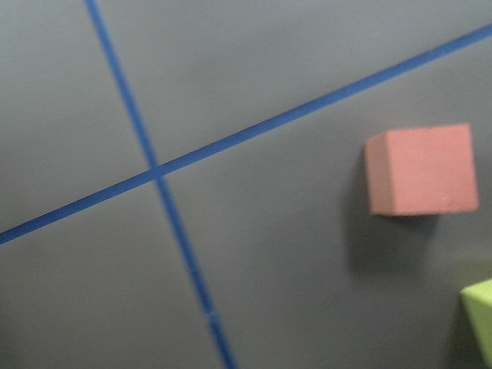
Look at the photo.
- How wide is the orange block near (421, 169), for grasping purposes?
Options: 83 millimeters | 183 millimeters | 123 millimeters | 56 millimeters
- 83 millimeters
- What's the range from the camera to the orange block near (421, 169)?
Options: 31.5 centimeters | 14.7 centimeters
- 31.5 centimeters
